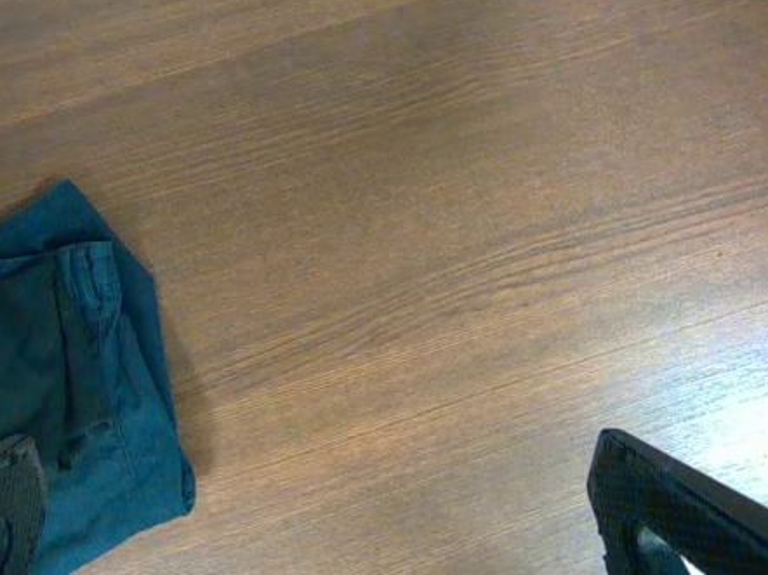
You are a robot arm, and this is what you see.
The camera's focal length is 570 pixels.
Please report the distance between the fingertips and the cloth at <124, 487>.
(A) 35 cm (B) 13 cm (C) 60 cm (D) 21 cm
A
